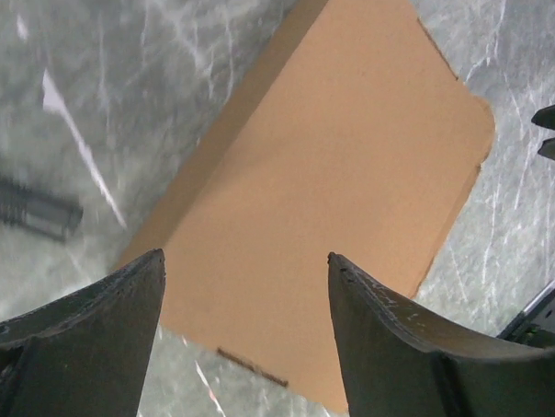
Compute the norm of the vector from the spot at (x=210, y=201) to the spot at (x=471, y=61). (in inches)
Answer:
13.4 in
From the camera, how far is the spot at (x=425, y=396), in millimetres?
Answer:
63 mm
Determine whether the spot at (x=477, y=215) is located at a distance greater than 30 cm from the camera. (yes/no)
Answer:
yes
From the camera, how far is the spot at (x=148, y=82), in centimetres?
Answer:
24.8 cm
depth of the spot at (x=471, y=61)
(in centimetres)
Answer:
41.3 cm
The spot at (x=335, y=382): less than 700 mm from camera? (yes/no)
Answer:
yes
